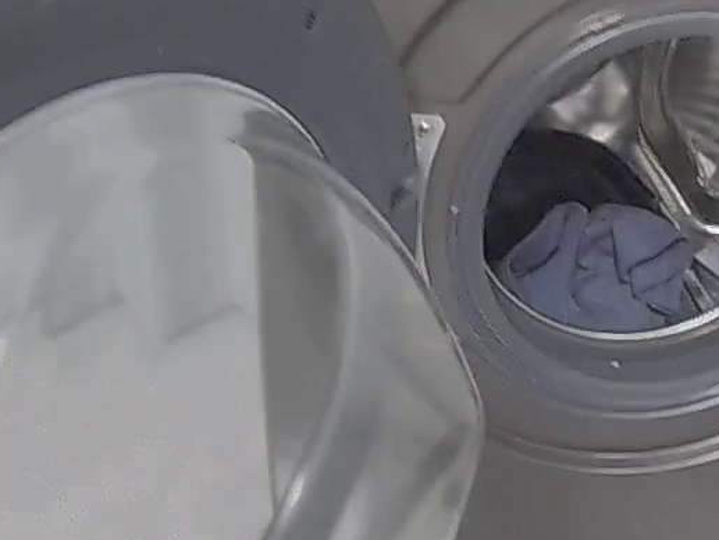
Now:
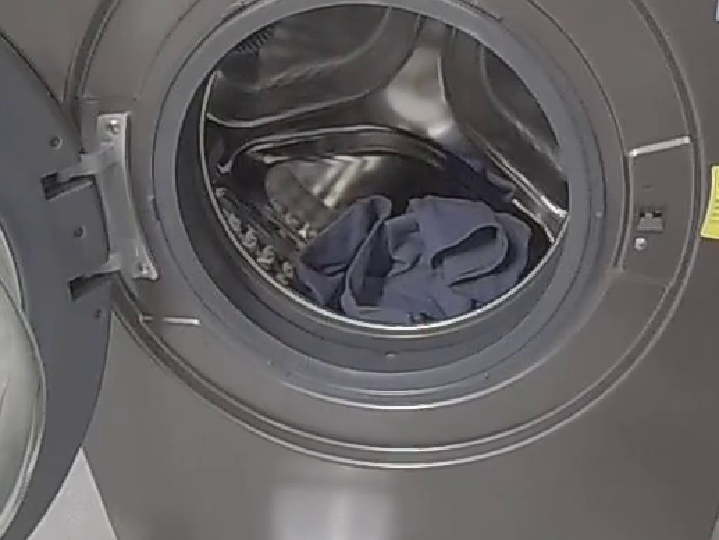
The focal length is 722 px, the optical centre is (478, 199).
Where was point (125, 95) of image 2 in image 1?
[447, 96]
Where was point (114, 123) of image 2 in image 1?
[427, 126]
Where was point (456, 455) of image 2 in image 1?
[684, 456]
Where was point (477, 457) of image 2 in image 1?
[703, 457]
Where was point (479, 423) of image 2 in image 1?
[713, 426]
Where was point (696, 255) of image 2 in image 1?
out of view
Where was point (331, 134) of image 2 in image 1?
hidden
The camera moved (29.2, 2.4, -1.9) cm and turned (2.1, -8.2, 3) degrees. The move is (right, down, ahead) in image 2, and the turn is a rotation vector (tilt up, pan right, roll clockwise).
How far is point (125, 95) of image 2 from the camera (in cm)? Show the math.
Same point in image 1: (447, 96)
Lens distortion: too large to triangulate
Depth ≈ 47.5 cm
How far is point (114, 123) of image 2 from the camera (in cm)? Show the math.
Same point in image 1: (427, 126)
Lens distortion: too large to triangulate
Depth ≈ 48.1 cm
